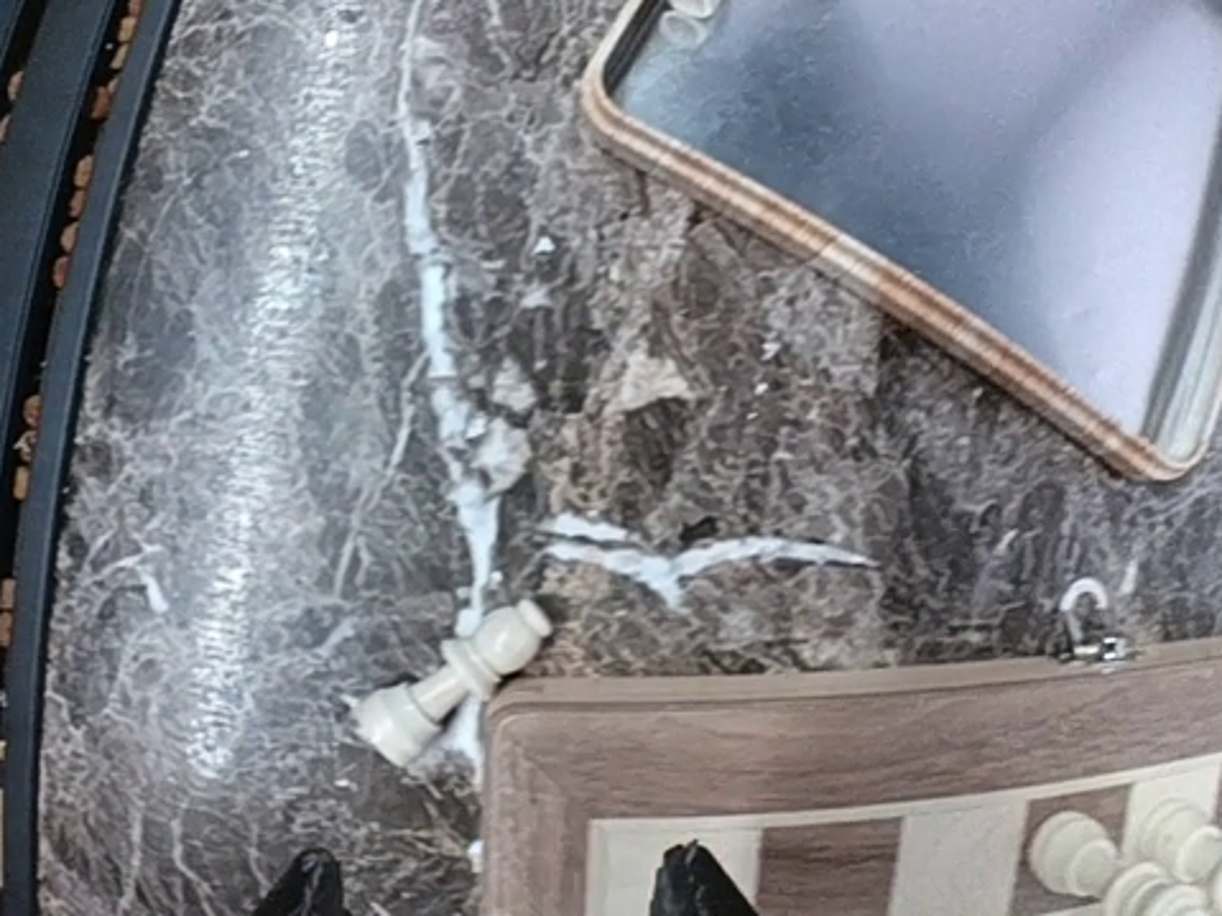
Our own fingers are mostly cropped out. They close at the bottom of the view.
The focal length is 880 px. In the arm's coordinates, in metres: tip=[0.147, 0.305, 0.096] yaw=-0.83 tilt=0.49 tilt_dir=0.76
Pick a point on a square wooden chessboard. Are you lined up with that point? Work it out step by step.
Square wooden chessboard: pixel (871, 807)
Spot straight below the gripper: (507, 742)
Offset right in the picture ≈ 0.072 m
Offset up in the picture ≈ -0.017 m
Picture right, in the arm's axes = (cos(yaw), sin(yaw)) = (cos(-0.83), sin(-0.83)) = (0.675, -0.738)
Picture up, in the arm's axes = (-sin(yaw), cos(yaw)) = (0.738, 0.675)
Move = offset right × picture right + offset up × picture up = 0.072 × (0.675, -0.738) + (-0.017) × (0.738, 0.675) = (0.036, -0.065) m
Goal = tip + move = (0.147, 0.305) + (0.036, -0.065) = (0.183, 0.240) m
Distance to move = √(0.036² + (-0.065)²) = 0.074 m
Lined up (within 0.02 m)? 0.074 ≥ 0.02, so no
